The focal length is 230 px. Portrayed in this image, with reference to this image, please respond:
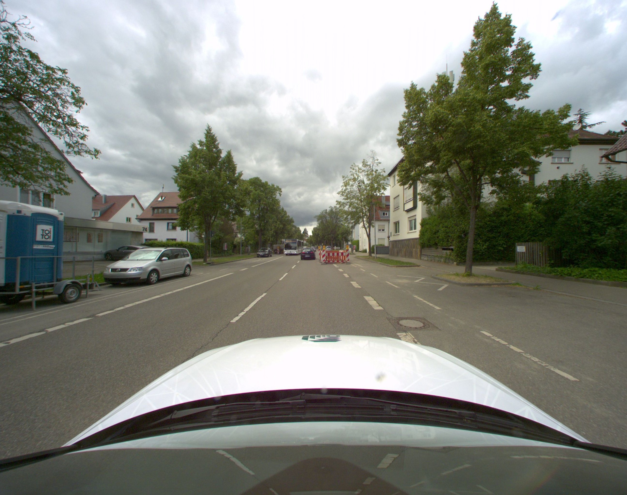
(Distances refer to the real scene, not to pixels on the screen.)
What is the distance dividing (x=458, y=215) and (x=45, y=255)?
49.3 feet

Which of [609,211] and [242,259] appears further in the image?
[242,259]

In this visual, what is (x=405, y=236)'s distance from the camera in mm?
25973

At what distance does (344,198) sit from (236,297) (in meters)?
24.0

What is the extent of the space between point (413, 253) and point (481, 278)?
14.2m

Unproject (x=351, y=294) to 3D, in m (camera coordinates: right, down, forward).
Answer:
(1.08, 1.52, 7.54)

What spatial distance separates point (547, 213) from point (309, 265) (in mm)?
14557

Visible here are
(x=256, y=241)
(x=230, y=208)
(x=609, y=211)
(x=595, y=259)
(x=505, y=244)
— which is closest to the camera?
(x=609, y=211)

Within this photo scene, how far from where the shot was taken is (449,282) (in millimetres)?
9556

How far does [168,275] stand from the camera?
11.2 m

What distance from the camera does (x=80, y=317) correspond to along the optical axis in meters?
5.43

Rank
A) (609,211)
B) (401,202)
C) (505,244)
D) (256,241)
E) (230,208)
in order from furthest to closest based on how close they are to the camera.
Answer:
(256,241)
(401,202)
(230,208)
(505,244)
(609,211)

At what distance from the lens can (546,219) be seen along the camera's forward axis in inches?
399

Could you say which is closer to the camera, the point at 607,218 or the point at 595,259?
the point at 607,218

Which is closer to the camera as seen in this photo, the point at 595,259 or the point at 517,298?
the point at 517,298

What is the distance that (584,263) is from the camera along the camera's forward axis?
29.3ft

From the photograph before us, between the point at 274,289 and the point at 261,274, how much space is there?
506 cm

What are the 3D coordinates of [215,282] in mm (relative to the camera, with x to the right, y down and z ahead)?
(-4636, 1634, 10647)

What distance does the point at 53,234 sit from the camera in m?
6.61

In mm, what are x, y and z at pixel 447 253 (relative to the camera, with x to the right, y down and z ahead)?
(9656, 535, 17487)

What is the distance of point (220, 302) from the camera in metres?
6.71

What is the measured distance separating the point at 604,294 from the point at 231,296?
36.0 feet

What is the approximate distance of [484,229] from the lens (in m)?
16.0
